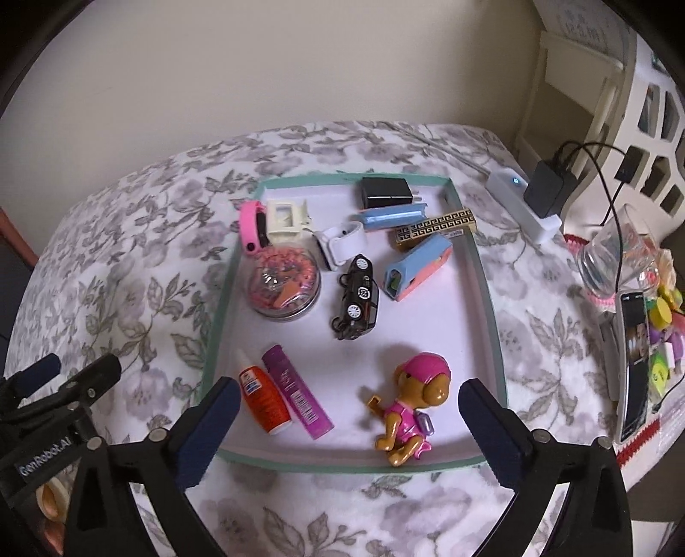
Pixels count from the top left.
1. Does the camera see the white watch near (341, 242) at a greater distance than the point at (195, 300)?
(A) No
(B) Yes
(A) No
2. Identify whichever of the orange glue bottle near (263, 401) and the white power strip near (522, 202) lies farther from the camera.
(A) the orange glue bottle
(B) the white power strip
(B) the white power strip
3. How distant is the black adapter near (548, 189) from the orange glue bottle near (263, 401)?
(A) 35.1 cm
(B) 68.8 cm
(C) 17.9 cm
(A) 35.1 cm
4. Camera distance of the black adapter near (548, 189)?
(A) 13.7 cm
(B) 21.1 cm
(B) 21.1 cm
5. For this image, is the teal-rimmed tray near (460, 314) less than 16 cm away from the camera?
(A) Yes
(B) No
(B) No
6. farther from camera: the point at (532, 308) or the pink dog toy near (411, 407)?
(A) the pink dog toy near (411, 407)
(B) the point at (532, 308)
(B) the point at (532, 308)
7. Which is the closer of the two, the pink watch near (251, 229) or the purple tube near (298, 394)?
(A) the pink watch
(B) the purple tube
(B) the purple tube
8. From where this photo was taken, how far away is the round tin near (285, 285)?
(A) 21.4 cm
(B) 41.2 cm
(A) 21.4 cm
